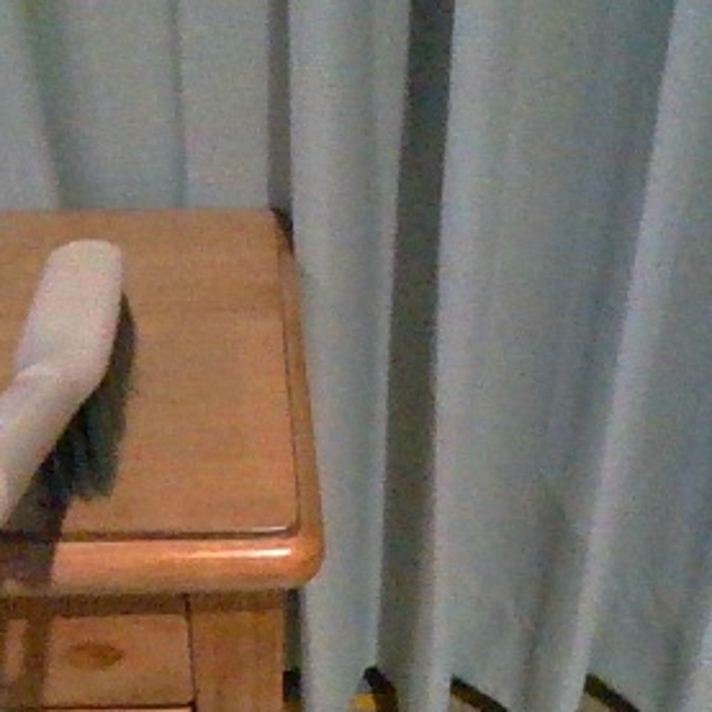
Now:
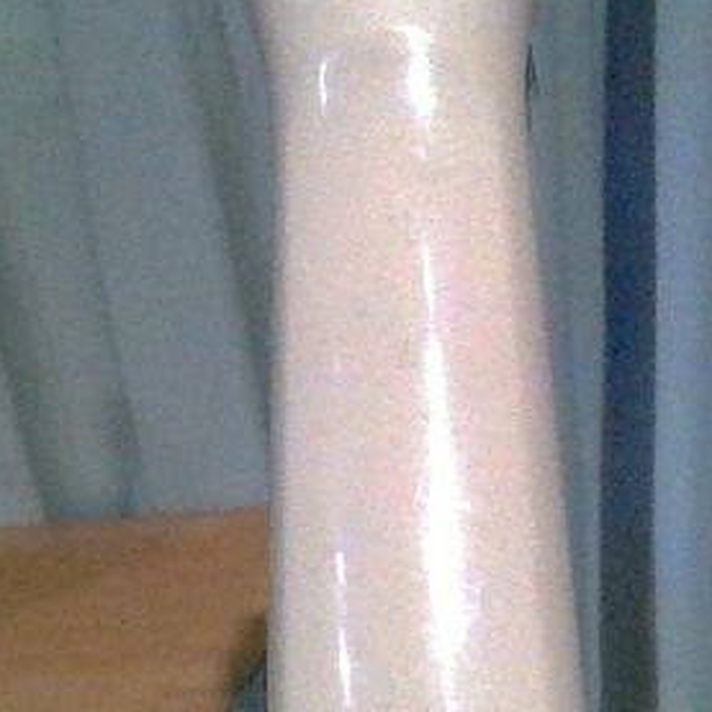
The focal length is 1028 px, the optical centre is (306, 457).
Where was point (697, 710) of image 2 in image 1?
[472, 448]
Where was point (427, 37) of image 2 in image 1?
out of view
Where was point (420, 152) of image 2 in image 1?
out of view
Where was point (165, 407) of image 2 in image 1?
out of view
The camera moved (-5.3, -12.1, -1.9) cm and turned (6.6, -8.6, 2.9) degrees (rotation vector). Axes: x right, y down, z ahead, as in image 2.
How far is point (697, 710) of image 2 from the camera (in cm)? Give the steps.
In image 1: (472, 448)
Lens distortion: small
Without the rotation = (472, 448) rotated by (-6.6, 8.6, -2.9) degrees = (639, 556)
Shift in y = 556 - 710 = -154 px
Pixels from centre = 556 - 457 = 99 px
Depth = (focal length · move down - pixels from centre · move ahead) / shift = (1028 · (-12.1) - 99 · (-1.9)) / (-154) = (-12438.8 - (-188.1)) / (-154) = -12250.7 / (-154) = 79.6 cm
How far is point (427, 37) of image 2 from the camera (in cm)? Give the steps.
In image 1: out of view, so can't triangulate
Depth by eye ≈ 8.8 cm
